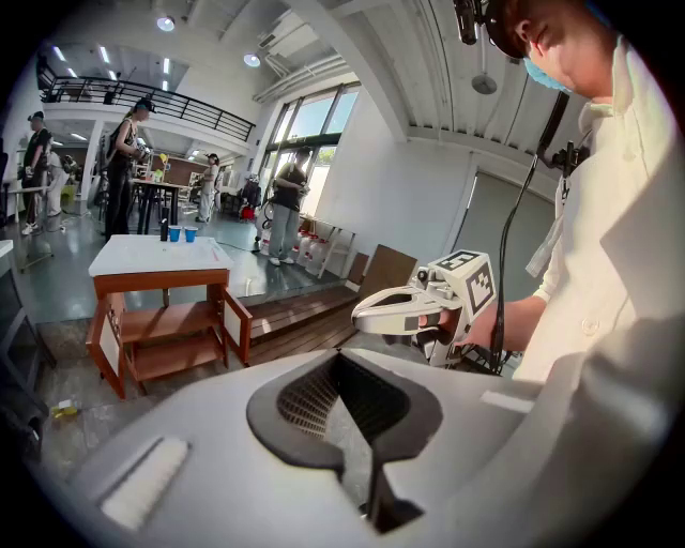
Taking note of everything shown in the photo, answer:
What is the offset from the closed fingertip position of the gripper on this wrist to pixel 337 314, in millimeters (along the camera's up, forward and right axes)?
(-458, 1778, -25)

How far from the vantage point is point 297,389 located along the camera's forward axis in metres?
0.067

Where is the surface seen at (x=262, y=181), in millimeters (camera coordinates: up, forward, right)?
(2818, 4405, -2383)

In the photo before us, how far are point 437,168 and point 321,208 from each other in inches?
79.62

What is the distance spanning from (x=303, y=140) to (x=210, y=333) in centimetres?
456.3

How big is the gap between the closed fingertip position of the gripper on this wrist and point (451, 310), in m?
0.134

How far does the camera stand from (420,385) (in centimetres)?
6.0

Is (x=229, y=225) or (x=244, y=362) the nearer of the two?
(x=244, y=362)

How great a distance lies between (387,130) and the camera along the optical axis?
2.096 meters

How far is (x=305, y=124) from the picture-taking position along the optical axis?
3431mm

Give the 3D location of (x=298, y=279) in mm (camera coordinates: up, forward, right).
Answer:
(-107, 1990, -514)

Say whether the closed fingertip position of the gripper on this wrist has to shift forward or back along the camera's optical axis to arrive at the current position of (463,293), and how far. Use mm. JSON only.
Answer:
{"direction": "forward", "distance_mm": 42}

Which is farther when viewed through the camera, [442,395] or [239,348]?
[239,348]

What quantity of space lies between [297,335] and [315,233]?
1.749 metres

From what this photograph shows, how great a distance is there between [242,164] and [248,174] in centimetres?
89.7

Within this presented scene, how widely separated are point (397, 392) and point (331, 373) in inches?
1.86

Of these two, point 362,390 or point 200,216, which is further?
point 200,216

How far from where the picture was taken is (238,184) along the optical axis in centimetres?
457.0

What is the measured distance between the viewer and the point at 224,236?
8.590 feet

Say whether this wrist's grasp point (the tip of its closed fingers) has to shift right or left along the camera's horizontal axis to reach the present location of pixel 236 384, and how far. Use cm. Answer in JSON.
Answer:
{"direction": "left", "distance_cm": 5.5}

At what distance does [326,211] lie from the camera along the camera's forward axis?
2842 mm

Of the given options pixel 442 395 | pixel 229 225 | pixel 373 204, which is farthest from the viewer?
pixel 229 225

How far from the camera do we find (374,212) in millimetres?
2376

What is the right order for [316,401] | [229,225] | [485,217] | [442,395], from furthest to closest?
[229,225], [485,217], [316,401], [442,395]

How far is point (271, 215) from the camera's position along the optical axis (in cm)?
204.3

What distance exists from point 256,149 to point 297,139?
1705 mm

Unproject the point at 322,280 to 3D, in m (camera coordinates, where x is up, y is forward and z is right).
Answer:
(-0.132, 2.203, -0.225)
